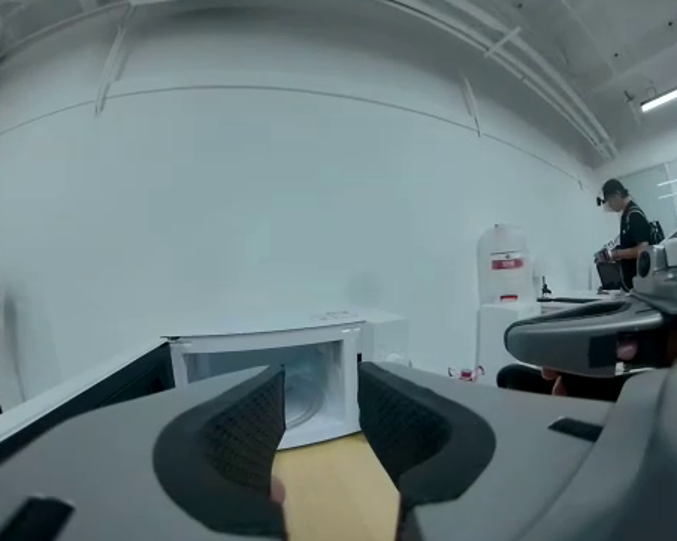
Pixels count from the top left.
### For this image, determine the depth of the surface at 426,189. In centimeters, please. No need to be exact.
124

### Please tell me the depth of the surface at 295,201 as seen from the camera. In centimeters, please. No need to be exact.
99

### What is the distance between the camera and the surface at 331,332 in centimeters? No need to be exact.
39

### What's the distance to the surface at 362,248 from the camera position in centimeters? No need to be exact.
109

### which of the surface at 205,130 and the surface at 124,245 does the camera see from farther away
surface at 205,130

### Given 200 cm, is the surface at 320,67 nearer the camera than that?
yes

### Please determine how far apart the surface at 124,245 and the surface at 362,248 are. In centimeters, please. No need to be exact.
110

